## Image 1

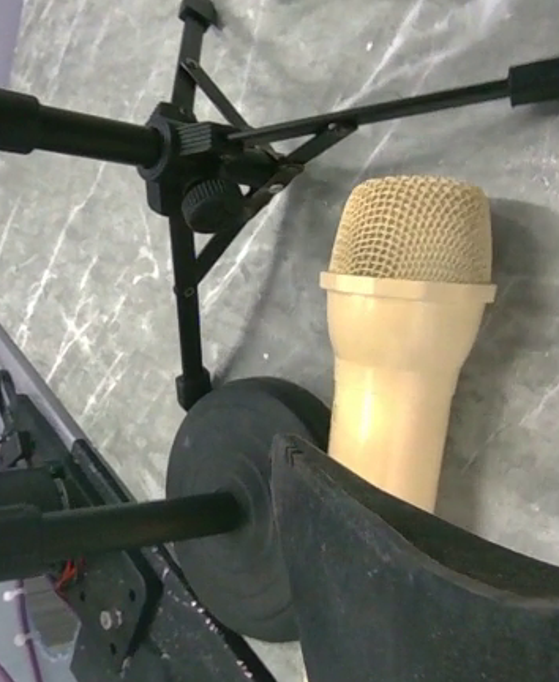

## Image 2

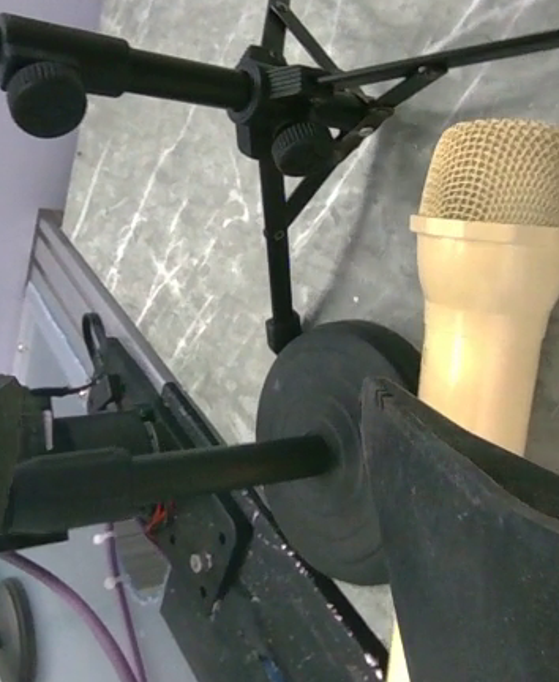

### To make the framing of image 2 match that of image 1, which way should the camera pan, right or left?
Right

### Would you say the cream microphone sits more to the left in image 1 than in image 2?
Yes

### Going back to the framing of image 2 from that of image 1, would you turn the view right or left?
Left

